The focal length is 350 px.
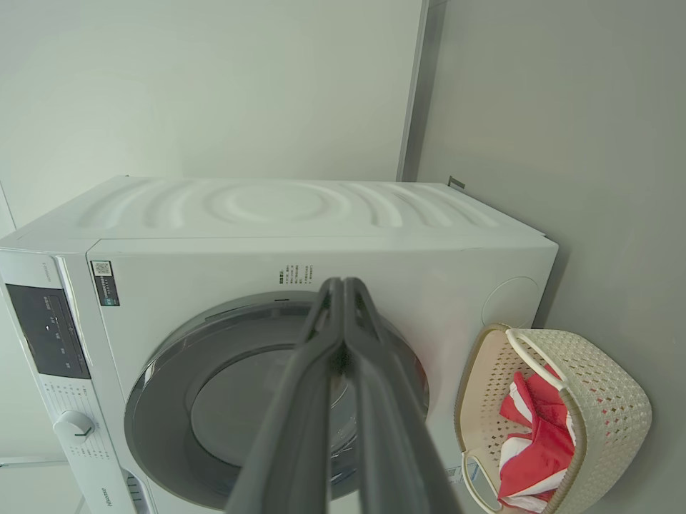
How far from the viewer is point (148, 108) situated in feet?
2.905

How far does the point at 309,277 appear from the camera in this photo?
467 mm

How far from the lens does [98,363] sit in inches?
19.21

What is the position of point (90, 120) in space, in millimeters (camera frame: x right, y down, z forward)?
(-641, -348, 872)

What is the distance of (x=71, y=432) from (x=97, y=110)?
2.498 ft

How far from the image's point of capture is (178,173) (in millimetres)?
956

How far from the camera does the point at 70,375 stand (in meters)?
0.510

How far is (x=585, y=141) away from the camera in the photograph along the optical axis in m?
0.503

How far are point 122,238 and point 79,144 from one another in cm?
62.0

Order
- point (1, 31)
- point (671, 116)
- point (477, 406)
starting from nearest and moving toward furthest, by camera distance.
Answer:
point (671, 116) → point (477, 406) → point (1, 31)

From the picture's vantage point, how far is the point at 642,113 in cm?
42.7

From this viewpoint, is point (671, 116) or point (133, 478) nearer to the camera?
point (671, 116)

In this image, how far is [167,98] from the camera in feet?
2.907

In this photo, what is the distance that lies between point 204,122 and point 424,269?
74.3cm

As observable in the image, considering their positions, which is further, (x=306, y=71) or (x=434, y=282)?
(x=306, y=71)

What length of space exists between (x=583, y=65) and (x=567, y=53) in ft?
0.138

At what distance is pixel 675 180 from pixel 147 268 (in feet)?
2.075

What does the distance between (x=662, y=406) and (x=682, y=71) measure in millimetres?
383

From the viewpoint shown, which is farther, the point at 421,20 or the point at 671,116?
the point at 421,20

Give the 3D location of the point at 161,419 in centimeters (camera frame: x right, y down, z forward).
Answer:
(-26.8, 24.0, 48.3)

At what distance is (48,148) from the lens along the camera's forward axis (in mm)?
880

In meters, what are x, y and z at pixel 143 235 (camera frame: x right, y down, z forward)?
(-0.284, -0.031, 0.487)

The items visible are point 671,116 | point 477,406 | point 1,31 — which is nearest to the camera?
point 671,116
